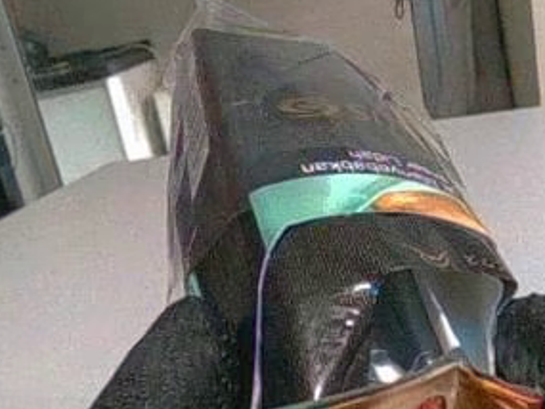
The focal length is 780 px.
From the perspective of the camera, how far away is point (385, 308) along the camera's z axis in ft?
0.274

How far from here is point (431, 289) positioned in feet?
0.282

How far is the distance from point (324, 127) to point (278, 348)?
0.041m

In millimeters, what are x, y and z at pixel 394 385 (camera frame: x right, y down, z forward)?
(12, 17, 72)

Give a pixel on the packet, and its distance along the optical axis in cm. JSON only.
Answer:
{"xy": [337, 331], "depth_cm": 8.1}

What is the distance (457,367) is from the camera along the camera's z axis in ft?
0.241

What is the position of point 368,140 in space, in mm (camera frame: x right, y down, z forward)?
(14, -9, 111)

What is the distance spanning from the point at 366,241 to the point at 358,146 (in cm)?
2.2

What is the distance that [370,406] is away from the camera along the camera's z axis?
2.80 inches

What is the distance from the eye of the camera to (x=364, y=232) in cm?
9.2

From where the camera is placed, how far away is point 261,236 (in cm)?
9.3

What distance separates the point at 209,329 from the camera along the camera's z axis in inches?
3.48

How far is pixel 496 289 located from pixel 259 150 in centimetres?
3.7

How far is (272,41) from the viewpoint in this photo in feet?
0.454

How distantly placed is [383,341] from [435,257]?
14 millimetres
